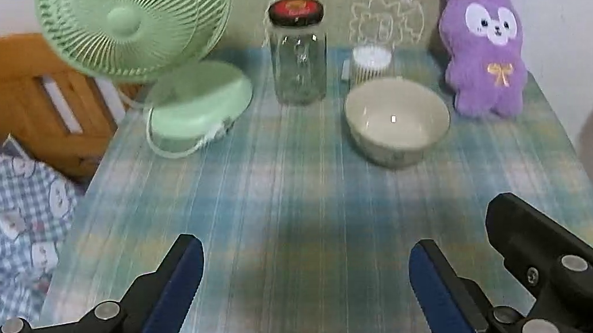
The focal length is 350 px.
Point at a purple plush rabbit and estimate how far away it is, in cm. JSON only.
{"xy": [484, 49], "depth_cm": 44.1}
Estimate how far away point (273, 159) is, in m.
0.446
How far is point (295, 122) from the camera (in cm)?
49.2
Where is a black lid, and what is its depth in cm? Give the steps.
Pixel: (297, 13)
Opposite edges: (267, 12), (324, 12)
Apparent size = 324 - 267 = 57 px
Real size ≈ 7.2 cm
Distance from the camera = focal length × real size / apparent size = 350 × 7.2 / 57 = 44.2 cm
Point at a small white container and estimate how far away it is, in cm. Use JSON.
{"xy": [372, 63], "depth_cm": 46.3}
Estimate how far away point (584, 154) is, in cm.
75.5
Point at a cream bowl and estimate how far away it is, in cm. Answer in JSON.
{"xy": [397, 121], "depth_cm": 44.3}
